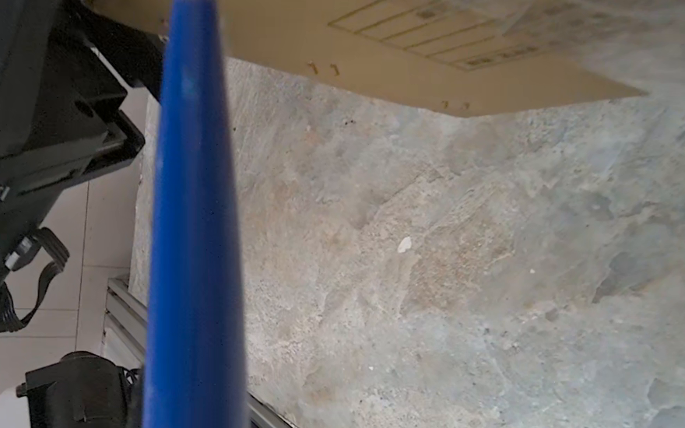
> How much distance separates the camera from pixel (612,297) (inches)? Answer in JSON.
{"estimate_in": 9.1}
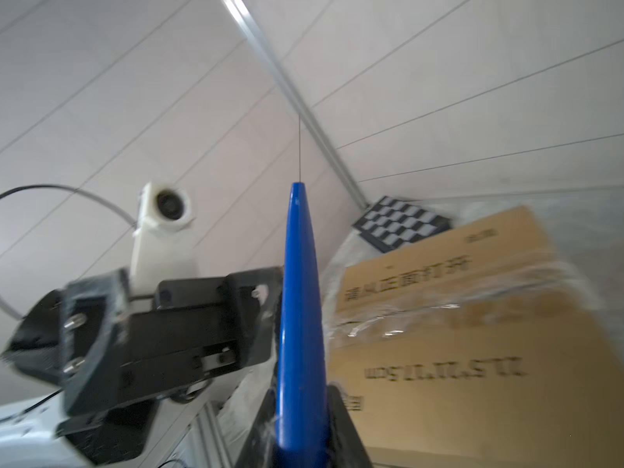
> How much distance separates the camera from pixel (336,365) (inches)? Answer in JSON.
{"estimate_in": 10.7}
